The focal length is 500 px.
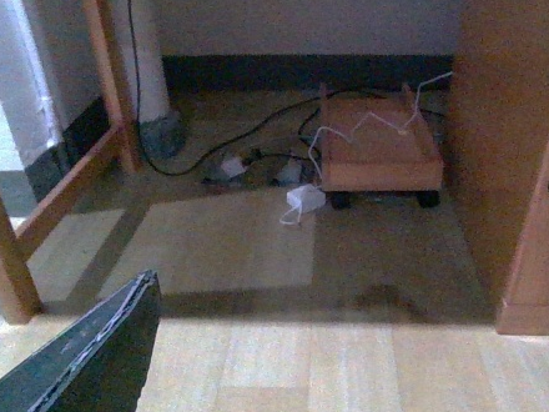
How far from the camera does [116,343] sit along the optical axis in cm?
8.5

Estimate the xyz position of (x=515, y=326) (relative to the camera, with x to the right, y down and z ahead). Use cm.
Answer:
(37.1, 18.6, 74.4)

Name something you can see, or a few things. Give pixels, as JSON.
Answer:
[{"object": "low wooden trolley", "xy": [379, 154]}]

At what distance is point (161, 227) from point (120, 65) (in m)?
0.378

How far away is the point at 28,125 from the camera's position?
1.029 m

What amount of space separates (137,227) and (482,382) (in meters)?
0.696

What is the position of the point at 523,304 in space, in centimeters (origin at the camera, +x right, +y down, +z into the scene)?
(37.0, 14.6, 71.7)

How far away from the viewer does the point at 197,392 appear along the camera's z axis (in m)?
0.720

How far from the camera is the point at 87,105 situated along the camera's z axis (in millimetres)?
1190

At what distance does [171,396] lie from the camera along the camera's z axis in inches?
28.27

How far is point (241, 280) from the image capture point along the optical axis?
2.951 ft

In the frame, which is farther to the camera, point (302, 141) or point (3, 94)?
point (302, 141)

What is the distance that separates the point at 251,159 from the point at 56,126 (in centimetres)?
43.4

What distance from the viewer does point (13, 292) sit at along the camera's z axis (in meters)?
0.814

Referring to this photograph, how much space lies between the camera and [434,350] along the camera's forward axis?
0.744 metres

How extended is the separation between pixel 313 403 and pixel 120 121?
0.772 metres

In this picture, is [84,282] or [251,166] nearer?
[84,282]

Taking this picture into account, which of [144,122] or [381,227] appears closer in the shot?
[381,227]
